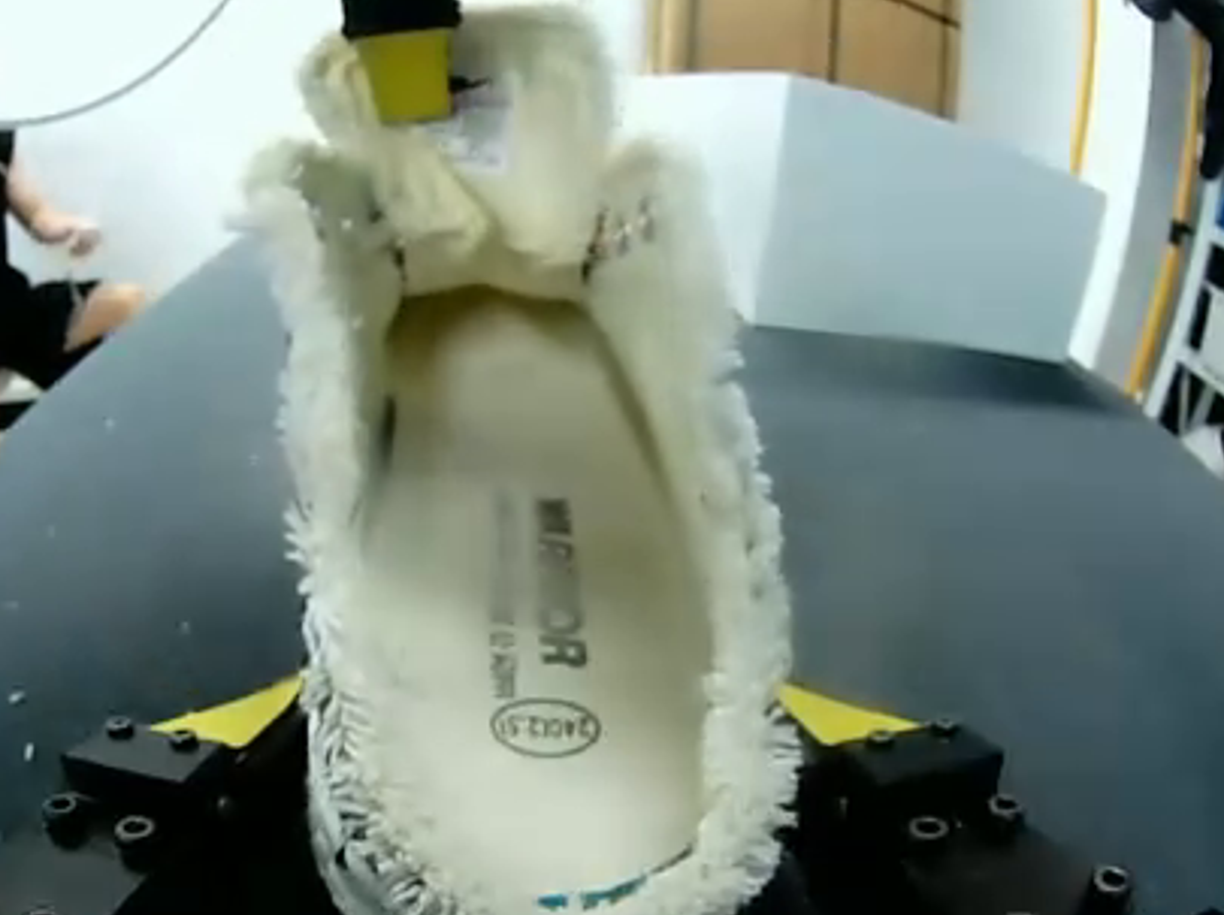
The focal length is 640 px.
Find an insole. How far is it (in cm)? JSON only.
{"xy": [533, 614], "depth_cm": 12.1}
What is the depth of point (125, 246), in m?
1.370
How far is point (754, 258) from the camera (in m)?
0.329
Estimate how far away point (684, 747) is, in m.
0.098
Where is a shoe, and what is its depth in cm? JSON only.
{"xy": [533, 523], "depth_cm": 13.6}
